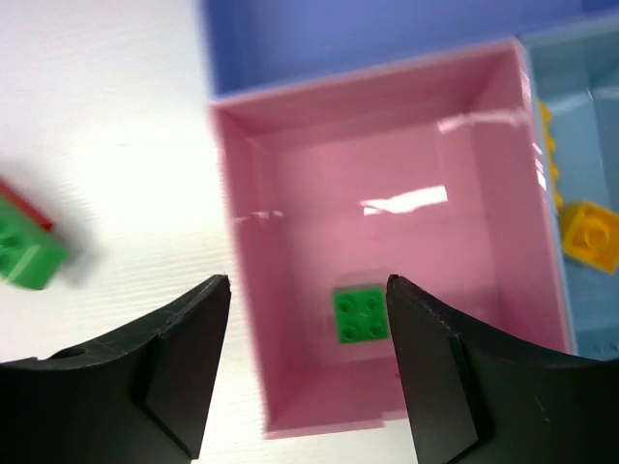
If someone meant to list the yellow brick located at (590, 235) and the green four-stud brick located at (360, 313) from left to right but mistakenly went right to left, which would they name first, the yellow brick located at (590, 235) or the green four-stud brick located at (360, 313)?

the yellow brick

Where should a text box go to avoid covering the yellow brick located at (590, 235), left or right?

left

